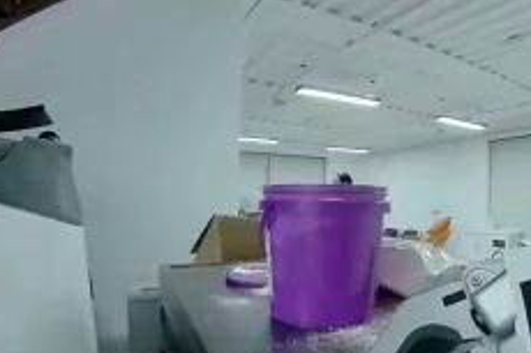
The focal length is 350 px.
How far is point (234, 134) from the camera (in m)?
1.863
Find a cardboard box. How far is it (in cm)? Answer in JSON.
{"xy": [229, 236], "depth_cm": 125.6}
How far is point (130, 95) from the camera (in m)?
1.539
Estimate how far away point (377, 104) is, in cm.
447.9
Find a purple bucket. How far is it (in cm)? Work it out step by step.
Pixel: (324, 254)
Edges: (268, 257), (379, 257)
Size in pixels = 379 - 268 = 111 px
Actual size ~ 12.8 cm
Depth = focal length * actual size / size in pixels = 350 * 12.8 / 111 = 40.4 cm
